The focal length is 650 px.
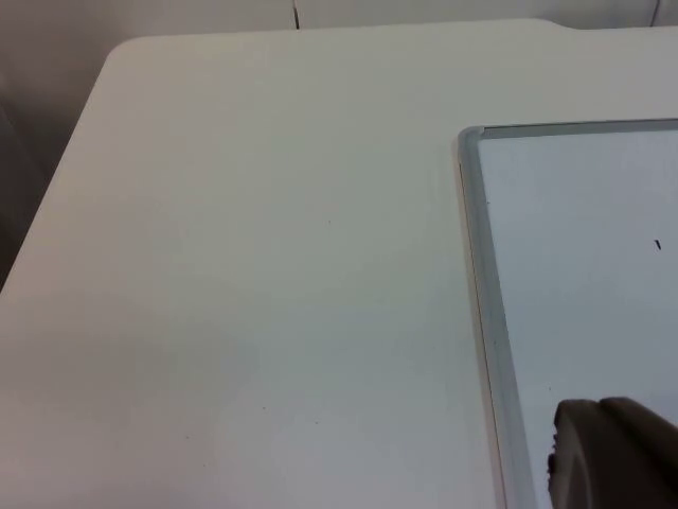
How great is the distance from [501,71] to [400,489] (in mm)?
449

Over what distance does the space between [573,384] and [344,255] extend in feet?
0.626

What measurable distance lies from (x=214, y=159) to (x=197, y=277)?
0.464ft

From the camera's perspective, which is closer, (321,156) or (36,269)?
(36,269)

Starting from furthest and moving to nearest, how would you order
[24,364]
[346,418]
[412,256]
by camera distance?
[412,256] → [24,364] → [346,418]

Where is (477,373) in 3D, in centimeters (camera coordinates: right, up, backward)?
(8.9, -7.1, -43.2)

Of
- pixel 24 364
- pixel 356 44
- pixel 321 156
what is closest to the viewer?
pixel 24 364

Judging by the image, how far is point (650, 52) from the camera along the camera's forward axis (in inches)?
26.37

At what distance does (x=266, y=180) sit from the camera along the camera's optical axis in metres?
0.571

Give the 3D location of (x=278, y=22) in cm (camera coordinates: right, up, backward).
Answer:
(-7.3, 27.3, -73.3)

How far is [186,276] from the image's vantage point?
501 millimetres

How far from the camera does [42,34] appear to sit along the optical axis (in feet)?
2.401

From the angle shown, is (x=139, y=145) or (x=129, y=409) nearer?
(x=129, y=409)

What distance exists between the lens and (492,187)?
1.805 feet

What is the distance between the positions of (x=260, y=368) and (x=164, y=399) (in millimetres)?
65

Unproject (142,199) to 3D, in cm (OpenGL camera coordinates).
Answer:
(-17.2, 5.7, -56.1)

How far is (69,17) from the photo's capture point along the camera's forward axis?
71.9 cm

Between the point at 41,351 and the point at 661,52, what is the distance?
2.095 feet

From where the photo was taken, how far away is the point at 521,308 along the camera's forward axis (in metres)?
0.466

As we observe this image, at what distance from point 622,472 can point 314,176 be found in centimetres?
49.7

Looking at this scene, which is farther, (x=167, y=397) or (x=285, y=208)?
(x=285, y=208)

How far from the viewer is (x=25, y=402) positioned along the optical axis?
0.432 metres

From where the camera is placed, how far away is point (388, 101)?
640 mm
